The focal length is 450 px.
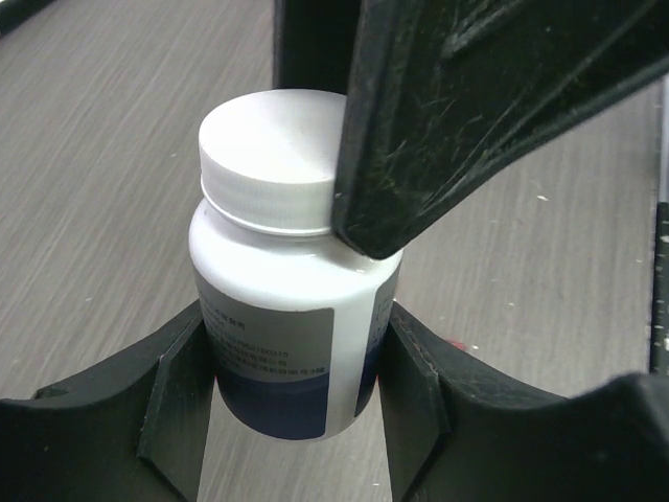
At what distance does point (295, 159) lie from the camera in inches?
3.32

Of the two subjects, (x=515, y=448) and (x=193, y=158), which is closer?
(x=515, y=448)

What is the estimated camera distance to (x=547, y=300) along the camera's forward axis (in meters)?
0.382

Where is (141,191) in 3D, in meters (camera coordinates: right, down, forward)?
(-0.178, -0.055, 0.405)

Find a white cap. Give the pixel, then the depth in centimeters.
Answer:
[273, 157], 8.5 centimeters

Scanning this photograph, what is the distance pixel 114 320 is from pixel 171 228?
0.301 feet

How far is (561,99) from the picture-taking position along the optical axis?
2.92 inches

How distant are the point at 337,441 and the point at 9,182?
1.231ft

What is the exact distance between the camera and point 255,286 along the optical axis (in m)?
0.091

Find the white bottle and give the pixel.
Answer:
(294, 303)

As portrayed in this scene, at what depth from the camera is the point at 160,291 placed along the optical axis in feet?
1.201

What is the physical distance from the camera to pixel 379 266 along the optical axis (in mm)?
98

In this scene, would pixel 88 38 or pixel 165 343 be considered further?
pixel 88 38

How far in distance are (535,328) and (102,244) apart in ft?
1.211

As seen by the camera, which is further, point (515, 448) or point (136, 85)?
point (136, 85)

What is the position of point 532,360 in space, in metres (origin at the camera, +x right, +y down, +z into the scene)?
(0.153, 0.085, 0.360)

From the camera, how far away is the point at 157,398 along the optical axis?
8.1 centimetres

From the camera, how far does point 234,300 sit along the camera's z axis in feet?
0.311

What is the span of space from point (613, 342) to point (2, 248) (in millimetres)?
516
